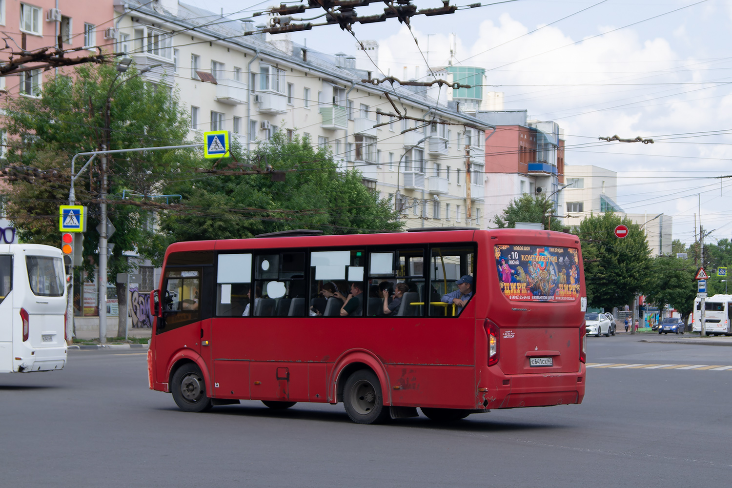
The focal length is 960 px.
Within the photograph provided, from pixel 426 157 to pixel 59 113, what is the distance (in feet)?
128

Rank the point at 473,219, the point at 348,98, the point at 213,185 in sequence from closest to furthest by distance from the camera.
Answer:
the point at 213,185 < the point at 348,98 < the point at 473,219

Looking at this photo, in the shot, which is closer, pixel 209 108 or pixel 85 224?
pixel 85 224

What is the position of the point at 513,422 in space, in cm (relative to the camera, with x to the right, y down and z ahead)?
(210, 254, 1361)

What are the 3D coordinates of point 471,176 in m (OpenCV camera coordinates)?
(8.62, -5.54, 78.56)

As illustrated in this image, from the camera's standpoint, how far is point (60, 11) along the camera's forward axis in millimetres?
44438

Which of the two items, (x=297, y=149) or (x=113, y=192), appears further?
(x=297, y=149)

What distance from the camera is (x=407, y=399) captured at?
40.7 ft

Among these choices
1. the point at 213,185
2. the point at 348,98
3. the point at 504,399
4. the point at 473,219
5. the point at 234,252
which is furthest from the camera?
the point at 473,219

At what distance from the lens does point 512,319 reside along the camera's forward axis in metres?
11.9

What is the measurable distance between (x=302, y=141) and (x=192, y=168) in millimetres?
14745

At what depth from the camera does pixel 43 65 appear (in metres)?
14.0

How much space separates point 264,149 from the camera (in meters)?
45.4

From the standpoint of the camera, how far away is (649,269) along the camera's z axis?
246 ft

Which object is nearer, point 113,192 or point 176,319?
point 176,319

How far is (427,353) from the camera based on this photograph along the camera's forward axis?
40.2ft

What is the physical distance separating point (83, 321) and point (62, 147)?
39.8ft

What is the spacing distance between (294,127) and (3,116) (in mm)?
22284

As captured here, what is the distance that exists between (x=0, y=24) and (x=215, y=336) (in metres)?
32.0

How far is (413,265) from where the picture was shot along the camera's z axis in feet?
41.2

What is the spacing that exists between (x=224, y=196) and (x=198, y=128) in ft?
33.6

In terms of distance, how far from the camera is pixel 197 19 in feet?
165

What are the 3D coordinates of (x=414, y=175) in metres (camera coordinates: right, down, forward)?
(3.43, -4.84, 67.69)
